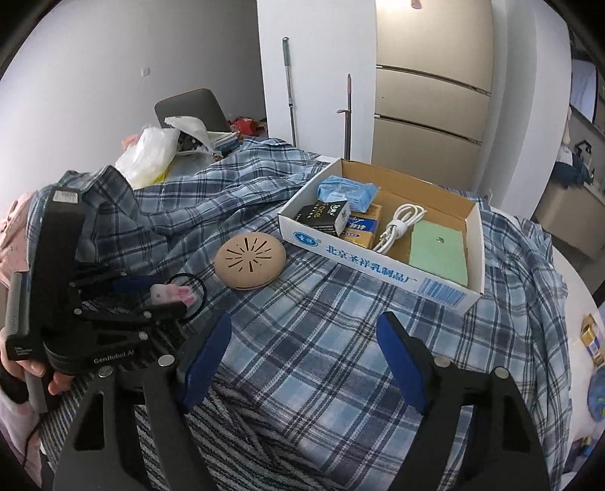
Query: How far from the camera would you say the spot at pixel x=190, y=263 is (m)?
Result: 0.258
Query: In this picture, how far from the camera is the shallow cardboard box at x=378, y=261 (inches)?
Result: 8.9
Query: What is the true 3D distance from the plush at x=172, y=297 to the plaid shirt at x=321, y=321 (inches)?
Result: 6.0
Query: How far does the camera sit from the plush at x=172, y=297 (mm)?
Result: 208
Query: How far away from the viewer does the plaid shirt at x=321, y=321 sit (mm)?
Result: 215
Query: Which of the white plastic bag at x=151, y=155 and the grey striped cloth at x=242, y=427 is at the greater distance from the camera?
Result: white plastic bag
